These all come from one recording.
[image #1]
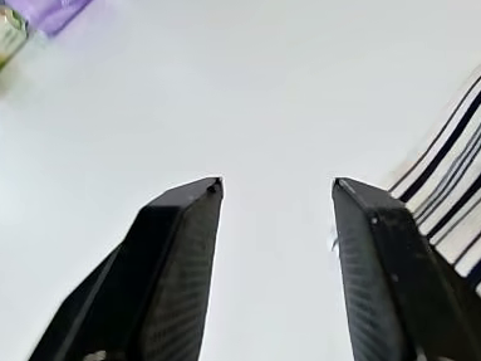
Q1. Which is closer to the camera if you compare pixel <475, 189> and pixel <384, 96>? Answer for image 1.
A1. Pixel <475, 189>.

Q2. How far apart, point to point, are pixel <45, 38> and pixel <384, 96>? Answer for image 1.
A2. About 56.5 cm.

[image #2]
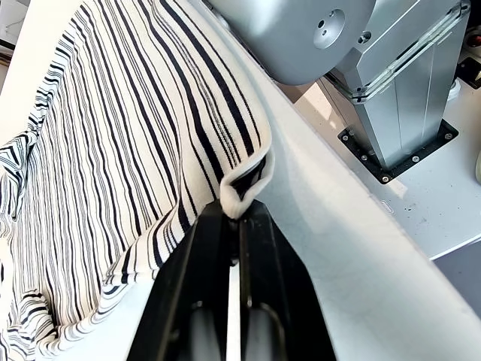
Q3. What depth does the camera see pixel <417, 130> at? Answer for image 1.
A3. About 14.7 cm.

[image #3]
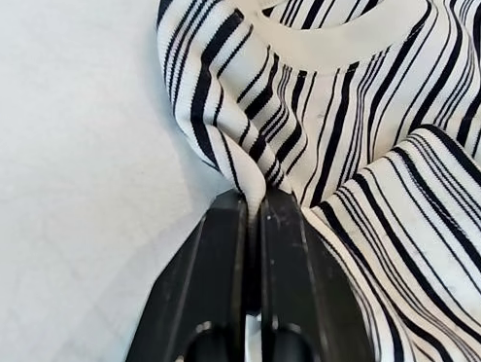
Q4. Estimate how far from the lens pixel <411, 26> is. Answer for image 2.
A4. About 20.0 cm.

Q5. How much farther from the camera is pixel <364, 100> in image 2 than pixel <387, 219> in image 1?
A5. 19.3 cm.

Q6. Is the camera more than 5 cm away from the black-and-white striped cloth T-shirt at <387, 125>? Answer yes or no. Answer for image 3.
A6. Yes.

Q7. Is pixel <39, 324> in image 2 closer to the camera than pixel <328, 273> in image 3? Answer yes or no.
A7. No.

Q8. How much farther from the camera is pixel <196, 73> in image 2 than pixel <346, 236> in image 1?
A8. 3.1 cm.

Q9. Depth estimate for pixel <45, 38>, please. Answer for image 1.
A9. About 58.4 cm.

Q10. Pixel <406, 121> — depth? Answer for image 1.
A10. About 15.3 cm.

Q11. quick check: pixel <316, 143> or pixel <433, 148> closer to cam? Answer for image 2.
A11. Pixel <316, 143>.

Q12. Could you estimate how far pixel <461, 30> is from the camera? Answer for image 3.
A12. About 14.8 cm.

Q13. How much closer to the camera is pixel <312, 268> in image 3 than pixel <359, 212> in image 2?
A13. 2.7 cm.

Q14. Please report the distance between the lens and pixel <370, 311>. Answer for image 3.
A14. About 8.9 cm.

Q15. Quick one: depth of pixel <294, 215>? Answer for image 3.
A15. About 7.4 cm.

